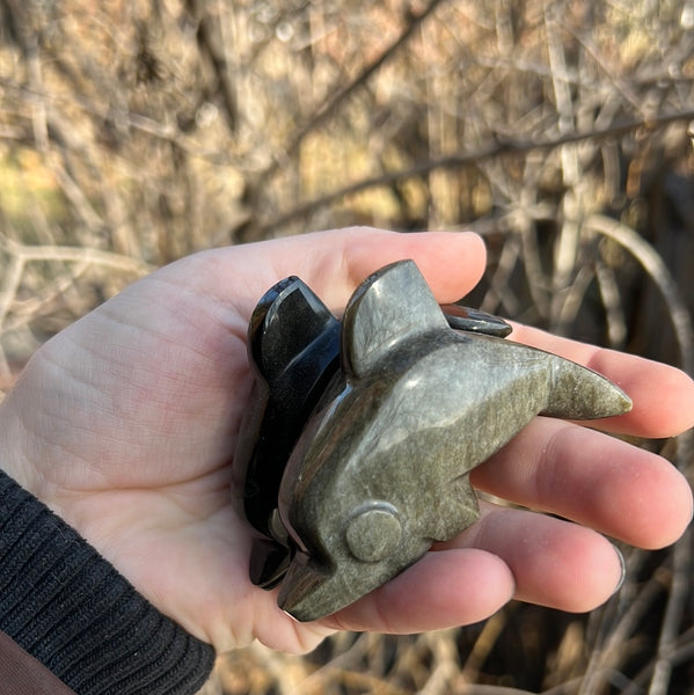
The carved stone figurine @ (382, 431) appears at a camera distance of 23 cm.
